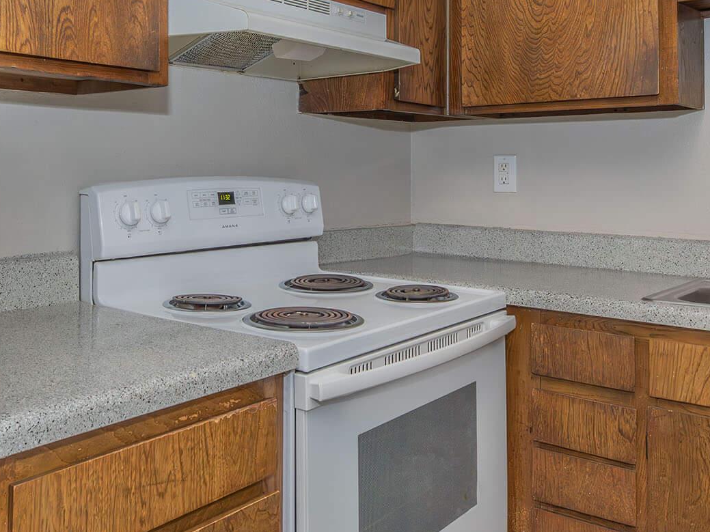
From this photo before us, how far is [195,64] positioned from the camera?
1.93 m

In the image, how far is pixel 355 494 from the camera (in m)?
1.51

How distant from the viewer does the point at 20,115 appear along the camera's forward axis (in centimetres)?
161

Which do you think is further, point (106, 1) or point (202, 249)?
point (202, 249)

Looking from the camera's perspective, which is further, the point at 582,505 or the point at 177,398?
the point at 582,505

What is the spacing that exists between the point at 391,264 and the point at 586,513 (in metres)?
0.88

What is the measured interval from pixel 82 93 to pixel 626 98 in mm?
1351

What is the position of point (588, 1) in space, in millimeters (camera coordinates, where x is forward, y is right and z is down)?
(2082, 616, -706)

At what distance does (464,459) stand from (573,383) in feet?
1.06

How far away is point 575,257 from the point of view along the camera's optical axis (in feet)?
7.99

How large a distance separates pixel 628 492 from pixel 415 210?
121 cm

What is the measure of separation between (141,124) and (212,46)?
0.27 meters

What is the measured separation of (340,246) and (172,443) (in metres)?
1.31

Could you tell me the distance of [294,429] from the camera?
4.60 feet

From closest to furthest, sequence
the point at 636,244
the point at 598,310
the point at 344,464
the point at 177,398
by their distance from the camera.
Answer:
1. the point at 177,398
2. the point at 344,464
3. the point at 598,310
4. the point at 636,244

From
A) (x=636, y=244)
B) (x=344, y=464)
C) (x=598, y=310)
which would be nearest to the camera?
(x=344, y=464)

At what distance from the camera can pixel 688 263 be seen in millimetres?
2250

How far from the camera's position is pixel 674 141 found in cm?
228

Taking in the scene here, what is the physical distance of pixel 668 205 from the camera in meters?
2.30

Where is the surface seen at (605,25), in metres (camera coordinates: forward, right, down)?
(2.06, 0.65, -0.63)

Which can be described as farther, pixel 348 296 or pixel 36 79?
pixel 348 296

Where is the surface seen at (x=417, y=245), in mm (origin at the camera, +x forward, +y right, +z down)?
(2784, 209, -82)

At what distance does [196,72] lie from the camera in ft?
6.48
